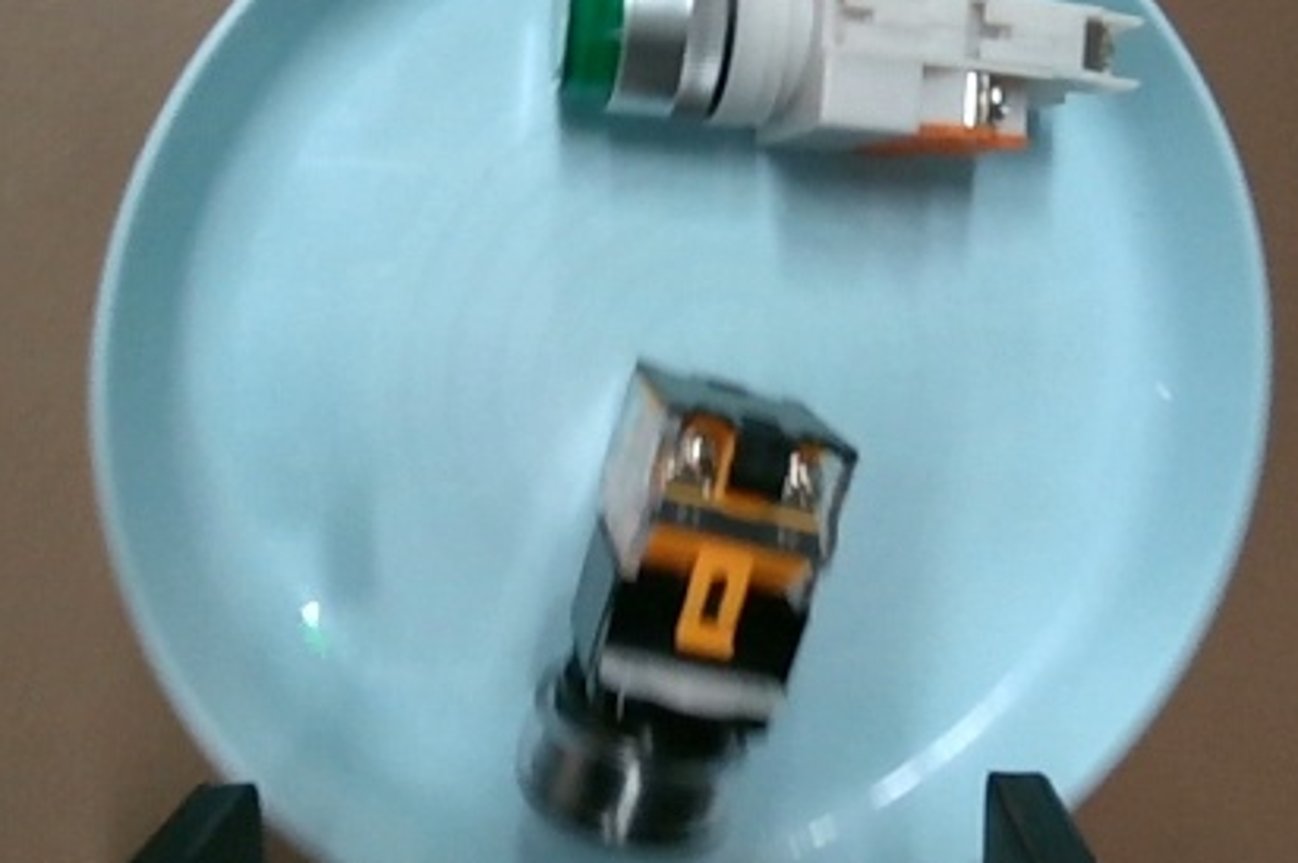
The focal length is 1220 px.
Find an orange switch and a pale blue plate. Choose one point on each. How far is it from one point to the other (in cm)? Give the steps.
Orange switch: at (707, 584), depth: about 17.1 cm
Pale blue plate: at (354, 366), depth: about 18.9 cm
Difference across the image: about 6.2 cm
Depth difference = 18.9 - 17.1 = 1.8 cm
Distance = sqrt(difference across the image^2 + depth difference^2) = sqrt(6.2^2 + 1.8^2) = 6.5 cm
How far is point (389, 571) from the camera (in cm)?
19.4
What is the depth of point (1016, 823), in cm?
13.6
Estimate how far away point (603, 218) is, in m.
0.195
